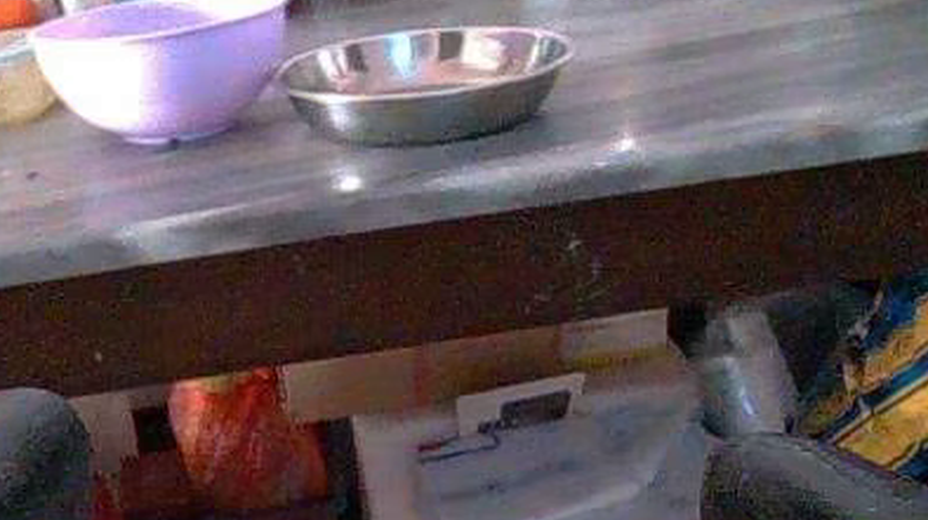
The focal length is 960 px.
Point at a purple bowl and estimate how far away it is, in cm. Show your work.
Location: (168, 67)
Opposite edges: (51, 85), (280, 54)
Size in the image = sqrt((280 - 51)^2 + (85 - 54)^2) = 231 px
True size: about 11.8 cm
Depth = focal length * true size / size in the image = 960 * 11.8 / 231 = 49.0 cm
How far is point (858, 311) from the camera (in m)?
0.973
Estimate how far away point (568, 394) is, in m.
0.990
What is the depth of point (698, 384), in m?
1.026
